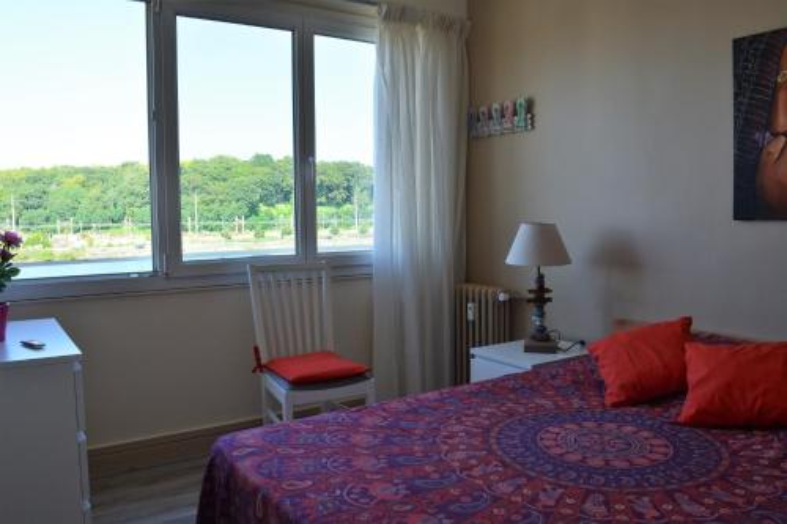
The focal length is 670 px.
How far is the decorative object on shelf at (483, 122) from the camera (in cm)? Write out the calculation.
Edge pixels: (482, 105), (483, 136)
True size ~ 18.0 cm
Size in the image = sqrt((483 - 482)**2 + (136 - 105)**2) = 31 px
Depth = focal length * true size / size in the image = 670 * 18.0 / 31 = 389.0 cm
